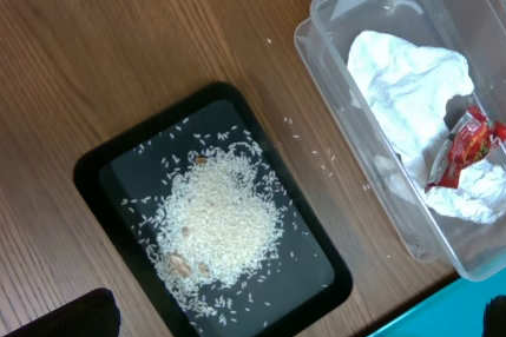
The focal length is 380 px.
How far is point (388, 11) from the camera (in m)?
0.460
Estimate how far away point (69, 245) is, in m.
0.399
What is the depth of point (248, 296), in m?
0.429
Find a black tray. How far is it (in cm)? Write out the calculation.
Location: (119, 170)
Edges: (138, 279), (293, 179)
Span in pixels = sqrt((293 - 138)**2 + (279 - 179)**2) = 184 px
True span ~ 20.0 cm
Depth = focal length * true span / span in pixels = 380 * 20.0 / 184 = 41.3 cm
